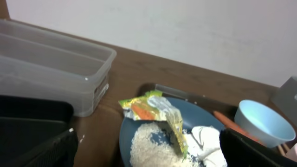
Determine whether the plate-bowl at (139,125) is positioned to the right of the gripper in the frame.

no

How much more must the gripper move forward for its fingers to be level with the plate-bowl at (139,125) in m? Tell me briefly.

0.148 meters forward.

